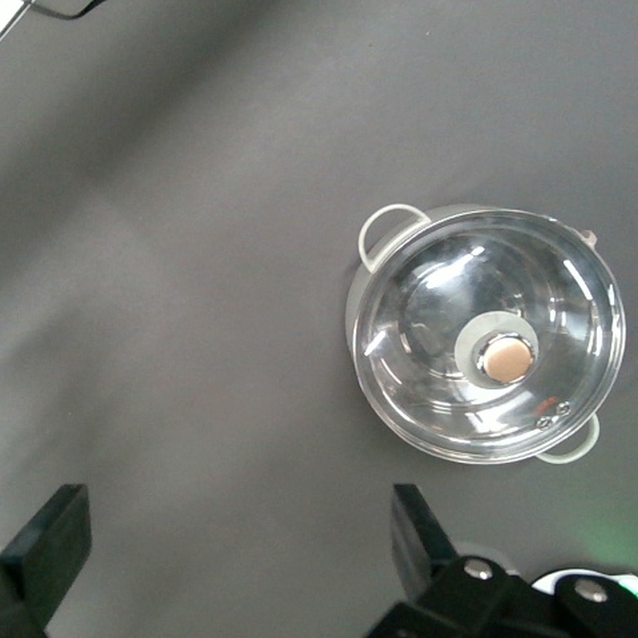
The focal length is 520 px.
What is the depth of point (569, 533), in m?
0.64
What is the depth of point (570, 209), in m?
0.56
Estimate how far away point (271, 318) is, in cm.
62.2
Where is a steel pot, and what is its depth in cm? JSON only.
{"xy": [488, 348], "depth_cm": 41.2}
